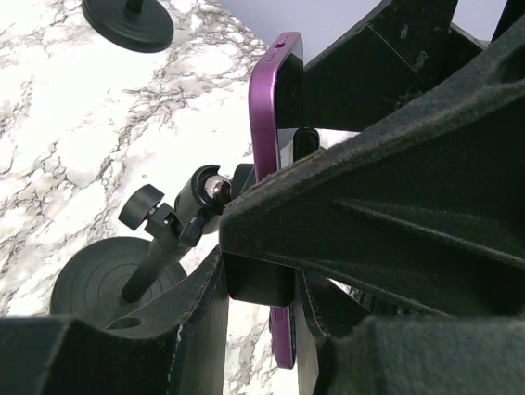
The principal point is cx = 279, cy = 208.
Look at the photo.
Report the vector from the camera to the purple phone as three numbers in inches, with axes x right, y down, z forward. (-0.1, -1.2, 4.1)
